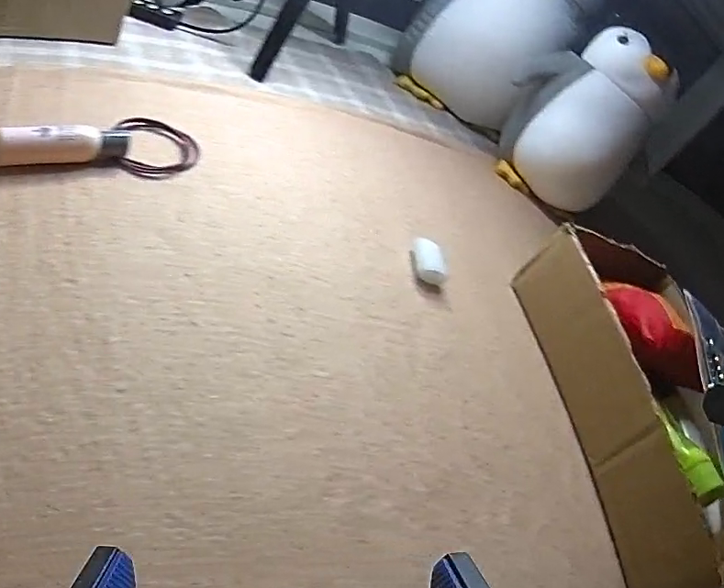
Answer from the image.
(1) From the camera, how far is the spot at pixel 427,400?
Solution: about 28.8 centimetres
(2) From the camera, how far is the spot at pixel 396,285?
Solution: about 33.5 centimetres
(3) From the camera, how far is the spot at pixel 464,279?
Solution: about 38.1 centimetres
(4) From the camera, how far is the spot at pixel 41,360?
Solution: about 19.2 centimetres
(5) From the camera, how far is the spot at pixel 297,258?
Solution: about 30.6 centimetres
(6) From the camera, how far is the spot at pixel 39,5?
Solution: about 31.9 centimetres
